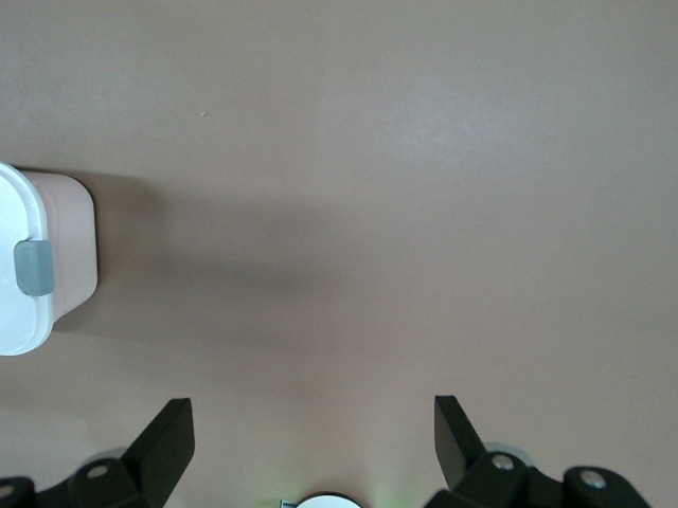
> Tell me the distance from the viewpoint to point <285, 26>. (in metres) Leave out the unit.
0.527
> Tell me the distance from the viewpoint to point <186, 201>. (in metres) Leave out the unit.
0.589
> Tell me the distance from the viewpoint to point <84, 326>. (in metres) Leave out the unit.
0.648
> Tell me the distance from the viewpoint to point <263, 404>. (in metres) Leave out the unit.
0.658
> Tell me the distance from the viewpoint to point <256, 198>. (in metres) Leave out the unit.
0.582
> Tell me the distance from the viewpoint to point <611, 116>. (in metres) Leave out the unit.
0.527
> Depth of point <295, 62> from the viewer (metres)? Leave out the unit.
0.537
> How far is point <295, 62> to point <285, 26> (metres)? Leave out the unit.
0.045
